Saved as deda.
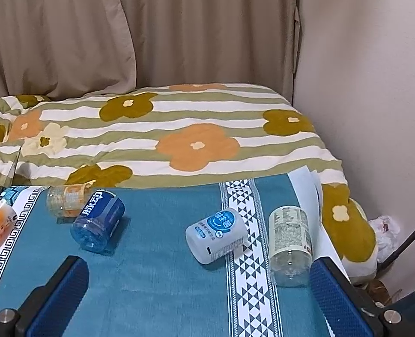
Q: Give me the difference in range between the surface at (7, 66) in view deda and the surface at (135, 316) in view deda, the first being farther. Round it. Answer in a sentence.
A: The range offset of the surface at (7, 66) in view deda beyond the surface at (135, 316) in view deda is 86 centimetres.
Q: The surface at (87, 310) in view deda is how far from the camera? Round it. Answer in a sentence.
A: The estimated depth of the surface at (87, 310) in view deda from the camera is 30 centimetres.
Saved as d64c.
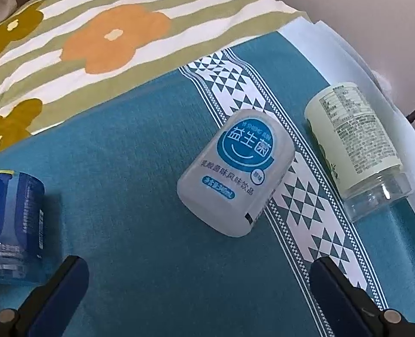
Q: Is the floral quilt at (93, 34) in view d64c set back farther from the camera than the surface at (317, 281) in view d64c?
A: Yes.
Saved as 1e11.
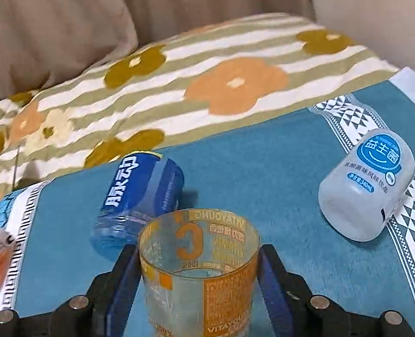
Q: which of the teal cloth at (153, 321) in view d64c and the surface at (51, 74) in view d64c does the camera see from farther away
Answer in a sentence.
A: As for the teal cloth at (153, 321) in view d64c and the surface at (51, 74) in view d64c, the farther away is the surface at (51, 74) in view d64c.
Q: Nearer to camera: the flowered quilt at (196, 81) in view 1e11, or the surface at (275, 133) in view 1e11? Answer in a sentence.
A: In the depth comparison of the flowered quilt at (196, 81) in view 1e11 and the surface at (275, 133) in view 1e11, the closer one is the surface at (275, 133) in view 1e11.
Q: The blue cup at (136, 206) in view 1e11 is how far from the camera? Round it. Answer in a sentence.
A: The distance from the camera to the blue cup at (136, 206) in view 1e11 comes out to 19 centimetres.
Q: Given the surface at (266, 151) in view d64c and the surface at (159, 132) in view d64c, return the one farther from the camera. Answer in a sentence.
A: Of the two, the surface at (266, 151) in view d64c and the surface at (159, 132) in view d64c, the farther is the surface at (159, 132) in view d64c.
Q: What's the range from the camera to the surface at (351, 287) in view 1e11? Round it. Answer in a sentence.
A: Relative to the camera, the surface at (351, 287) in view 1e11 sits at a depth of 16 centimetres.
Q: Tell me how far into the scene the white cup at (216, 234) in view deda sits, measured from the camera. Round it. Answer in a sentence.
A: The white cup at (216, 234) in view deda appears at a camera distance of 35 centimetres.
